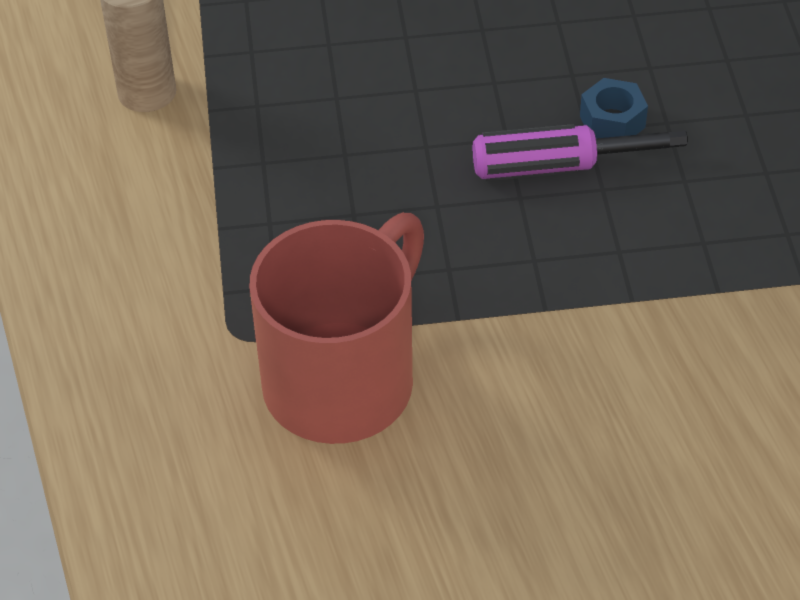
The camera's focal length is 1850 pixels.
The nut at column 616, row 100 is how far from the camera?
1: 423.5 centimetres
2: 103.2 centimetres
3: 209.0 centimetres
=> 2
At what distance from the camera does the screwdriver at column 556, row 150 appear?
1: 98.8 centimetres
2: 56.4 centimetres
3: 303.5 centimetres
4: 173.2 centimetres
=> 1
depth from camera for the spot at pixel column 527, row 200
1: 99.4 centimetres
2: 190.2 centimetres
3: 51.9 centimetres
=> 1
Along the viewing direction, how far away is the mug at column 335, row 302?
1: 92.4 centimetres
2: 183.6 centimetres
=> 1
